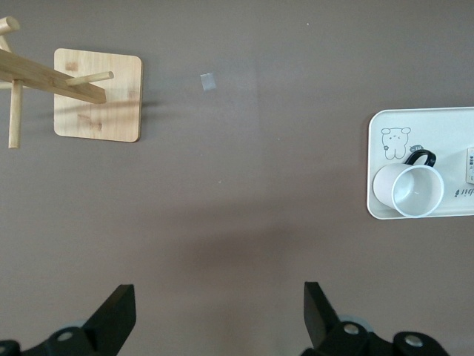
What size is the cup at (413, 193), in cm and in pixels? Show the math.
Physical span ≈ 10.5 cm
Endpoints: (399, 163), (425, 216)
Span in the image = √((425 − 399)² + (216 − 163)²) = 59 px
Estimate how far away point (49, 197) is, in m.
0.570
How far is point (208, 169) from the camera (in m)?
0.569
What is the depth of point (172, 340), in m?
0.621
